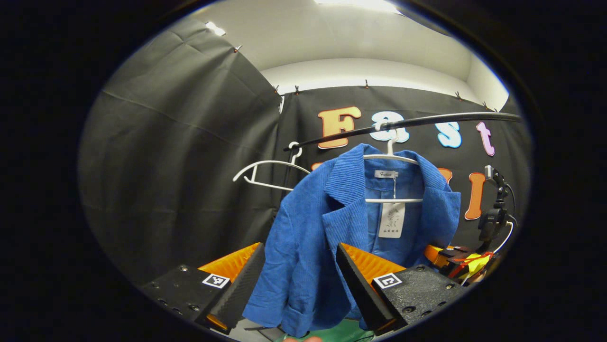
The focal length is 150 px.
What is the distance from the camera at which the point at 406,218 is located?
0.222m

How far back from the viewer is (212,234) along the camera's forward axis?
1.901 feet

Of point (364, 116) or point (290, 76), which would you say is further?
point (290, 76)

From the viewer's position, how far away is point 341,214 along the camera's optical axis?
213mm

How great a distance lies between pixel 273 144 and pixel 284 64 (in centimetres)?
206.9

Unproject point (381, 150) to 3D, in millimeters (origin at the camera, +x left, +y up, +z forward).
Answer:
(-419, 135, 712)

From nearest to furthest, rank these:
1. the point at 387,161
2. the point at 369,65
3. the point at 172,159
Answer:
the point at 387,161, the point at 172,159, the point at 369,65

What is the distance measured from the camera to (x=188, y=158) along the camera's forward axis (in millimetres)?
492

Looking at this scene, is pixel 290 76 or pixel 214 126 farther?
pixel 290 76

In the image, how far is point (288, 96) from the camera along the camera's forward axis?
112.5 cm

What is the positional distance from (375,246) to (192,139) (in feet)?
2.401

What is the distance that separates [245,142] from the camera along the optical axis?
0.810m

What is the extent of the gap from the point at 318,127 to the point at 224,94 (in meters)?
0.612

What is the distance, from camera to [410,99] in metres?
0.682

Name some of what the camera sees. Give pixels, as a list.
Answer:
- black rail (427, 120)
- white hanger (390, 155)

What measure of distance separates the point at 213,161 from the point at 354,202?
0.642 m

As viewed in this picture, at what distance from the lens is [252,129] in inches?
33.72

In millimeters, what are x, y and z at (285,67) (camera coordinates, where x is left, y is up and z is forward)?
(282, 2037, 1976)
